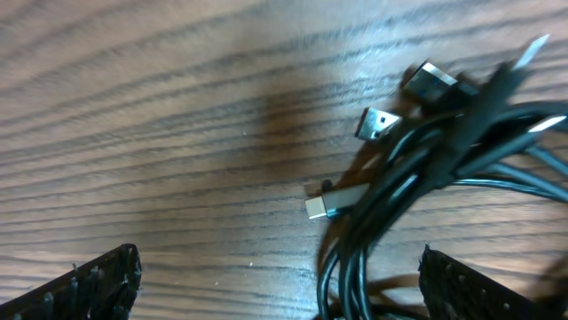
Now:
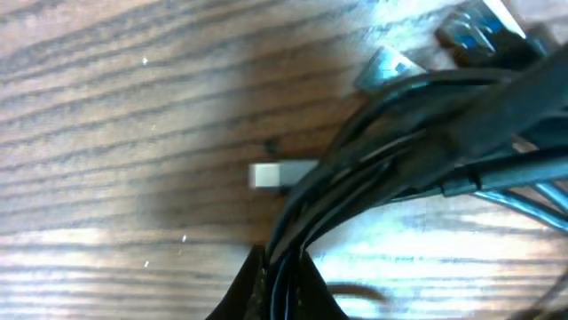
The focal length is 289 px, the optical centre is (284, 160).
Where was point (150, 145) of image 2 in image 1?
[237, 191]
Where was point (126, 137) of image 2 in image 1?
[220, 185]
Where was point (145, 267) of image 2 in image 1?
[214, 286]
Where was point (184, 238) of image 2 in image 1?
[250, 264]
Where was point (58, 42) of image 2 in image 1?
[184, 117]
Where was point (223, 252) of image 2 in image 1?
[279, 276]
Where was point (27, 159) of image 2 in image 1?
[139, 196]
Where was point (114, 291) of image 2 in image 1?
[185, 305]
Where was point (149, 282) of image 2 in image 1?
[215, 299]
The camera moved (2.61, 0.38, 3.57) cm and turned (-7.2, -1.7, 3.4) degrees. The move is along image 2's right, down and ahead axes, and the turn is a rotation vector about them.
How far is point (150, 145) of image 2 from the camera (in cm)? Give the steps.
Same point in image 1: (237, 191)
Lens distortion: small
Without the rotation = (237, 191) rotated by (7.2, 1.7, -3.4) degrees = (247, 157)
Parallax in x = 247 - 150 = 97 px
Pixels from centre = 247 - 284 = -37 px
Depth = (focal length * move right - pixels from centre * move ahead) / parallax = (289 * 2.61 - (-37) * 3.57) / 97 = (754.29 - (-132.09)) / 97 = 886.38 / 97 = 9.1 cm
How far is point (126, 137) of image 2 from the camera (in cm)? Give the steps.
Same point in image 1: (220, 185)
Lens distortion: small
Without the rotation = (220, 185) rotated by (7.2, 1.7, -3.4) degrees = (230, 152)
Parallax in x = 230 - 126 = 104 px
Pixels from centre = 230 - 284 = -54 px
Depth = (focal length * move right - pixels from centre * move ahead) / parallax = (289 * 2.61 - (-54) * 3.57) / 104 = (754.29 - (-192.78)) / 104 = 947.07 / 104 = 9.1 cm
